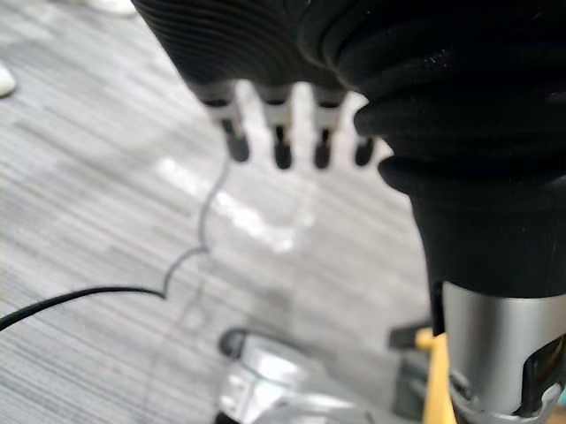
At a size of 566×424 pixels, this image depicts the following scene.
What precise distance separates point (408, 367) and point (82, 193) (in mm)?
779

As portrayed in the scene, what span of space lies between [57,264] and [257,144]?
1.685 feet

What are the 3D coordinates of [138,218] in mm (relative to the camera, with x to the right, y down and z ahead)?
(-320, -2, 557)

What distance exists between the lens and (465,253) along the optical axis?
58mm

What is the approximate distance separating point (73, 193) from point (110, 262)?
0.551 feet

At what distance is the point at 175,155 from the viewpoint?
645 millimetres

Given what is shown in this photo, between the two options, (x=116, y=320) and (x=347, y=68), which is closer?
(x=347, y=68)

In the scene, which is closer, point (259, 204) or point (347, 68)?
point (347, 68)

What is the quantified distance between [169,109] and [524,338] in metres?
0.803

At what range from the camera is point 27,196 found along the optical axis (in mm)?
509

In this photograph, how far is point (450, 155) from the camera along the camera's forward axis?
0.174 ft

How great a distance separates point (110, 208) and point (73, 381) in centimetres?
30.8

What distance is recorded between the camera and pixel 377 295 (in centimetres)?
64.1

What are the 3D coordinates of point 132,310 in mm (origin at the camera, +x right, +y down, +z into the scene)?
(-291, 166, 486)

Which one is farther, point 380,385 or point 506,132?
point 380,385

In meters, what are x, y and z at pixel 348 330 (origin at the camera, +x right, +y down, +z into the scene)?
(0.126, 0.244, 0.583)

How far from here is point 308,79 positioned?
98 millimetres

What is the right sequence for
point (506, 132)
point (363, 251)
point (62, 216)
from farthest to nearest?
point (363, 251) > point (62, 216) > point (506, 132)

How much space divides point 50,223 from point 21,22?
57.2cm

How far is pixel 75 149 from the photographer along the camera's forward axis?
0.576m

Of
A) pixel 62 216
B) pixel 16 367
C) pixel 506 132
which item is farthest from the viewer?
pixel 62 216

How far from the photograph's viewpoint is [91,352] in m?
0.443

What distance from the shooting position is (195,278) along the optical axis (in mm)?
540
